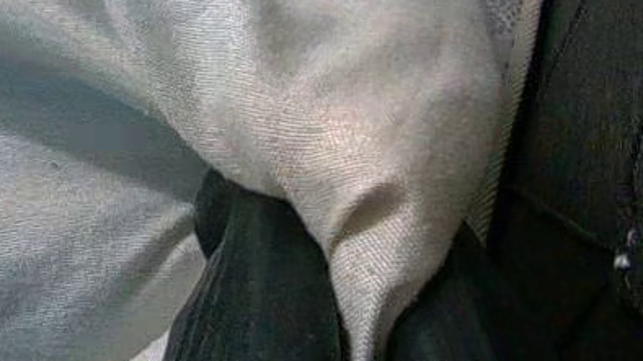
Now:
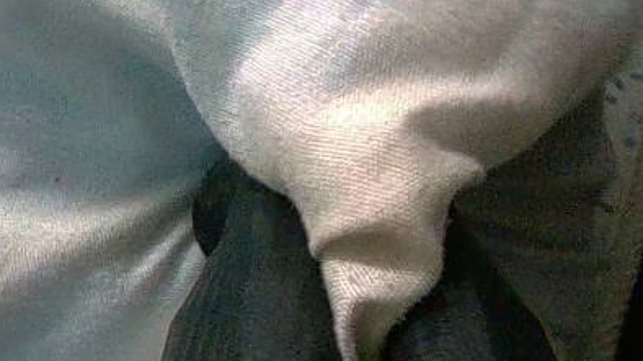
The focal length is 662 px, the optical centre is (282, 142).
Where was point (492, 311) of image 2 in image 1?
on the gripper
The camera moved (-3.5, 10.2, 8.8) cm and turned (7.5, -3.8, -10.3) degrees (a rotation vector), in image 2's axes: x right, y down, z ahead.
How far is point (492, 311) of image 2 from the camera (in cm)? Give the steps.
In image 1: it moves with the camera, so can't triangulate
Depth by eye ~ 6.1 cm
